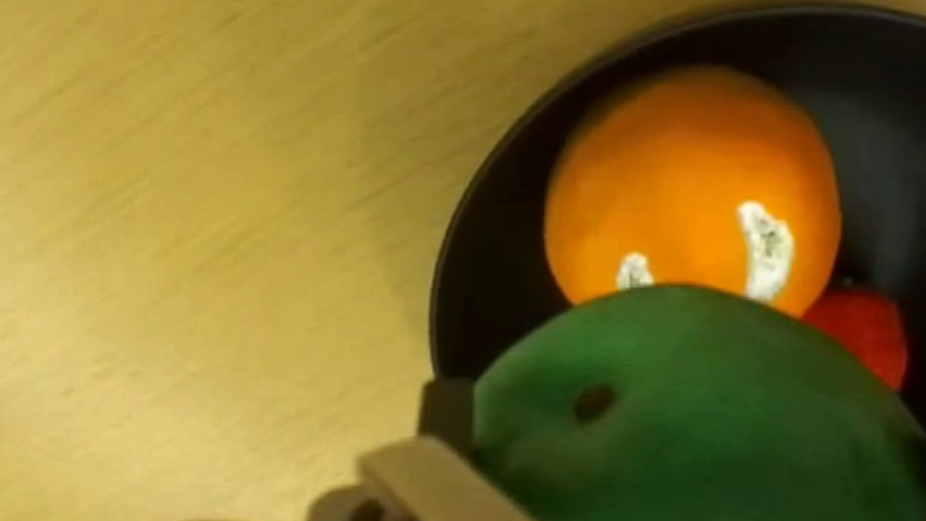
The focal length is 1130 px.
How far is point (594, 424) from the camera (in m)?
0.144
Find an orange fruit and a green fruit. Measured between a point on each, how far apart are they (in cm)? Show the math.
Orange fruit: at (690, 180), depth ≈ 25.4 cm
Green fruit: at (697, 439), depth ≈ 14.0 cm
Gap across the image ≈ 4.6 cm
Depth gap = 25.4 − 14.0 = 11.4 cm
Straight-line distance = √(gap across the image² + depth gap²) = √(4.6² + 11.4²) = 12.3 cm
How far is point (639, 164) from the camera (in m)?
0.258
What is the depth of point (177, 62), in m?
0.335
